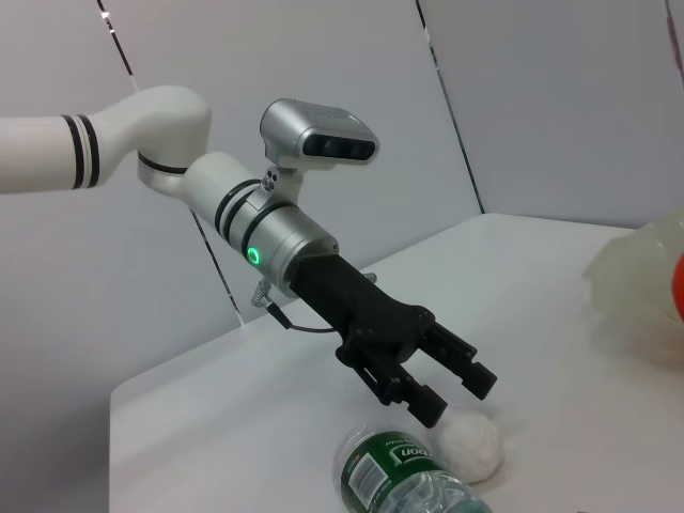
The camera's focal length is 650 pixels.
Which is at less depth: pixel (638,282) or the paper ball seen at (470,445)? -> paper ball seen at (470,445)
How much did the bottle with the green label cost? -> Can't tell from the photo.
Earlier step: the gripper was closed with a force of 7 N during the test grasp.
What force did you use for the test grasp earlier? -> The test grasp used a force of 7 N.
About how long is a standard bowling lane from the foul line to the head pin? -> About 18 metres (60 feet)
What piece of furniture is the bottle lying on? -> Table
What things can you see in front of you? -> I can see a robot arm with a black gripper and a camera, a plastic bottle with a green label, a white ball-shaped object, a white table, and part of a red object and a pale translucent item at the right edge.
